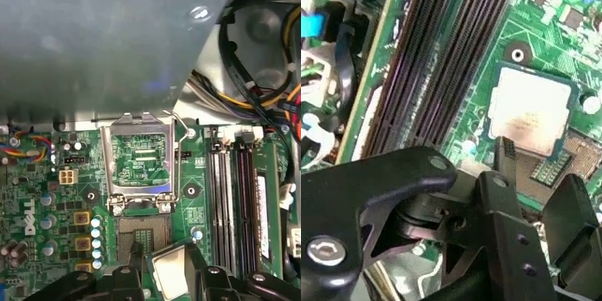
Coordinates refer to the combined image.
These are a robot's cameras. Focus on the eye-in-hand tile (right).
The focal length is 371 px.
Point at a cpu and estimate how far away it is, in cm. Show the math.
Location: (533, 117)
Edge pixels: (490, 99), (568, 122)
Size in pixels = sqrt((568 - 490)^2 + (122 - 99)^2) = 81 px
True size ≈ 3.6 cm
Depth = focal length * true size / size in pixels = 371 * 3.6 / 81 = 16.5 cm
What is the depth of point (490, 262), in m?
0.083
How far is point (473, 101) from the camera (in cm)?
16.6
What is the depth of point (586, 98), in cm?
15.9
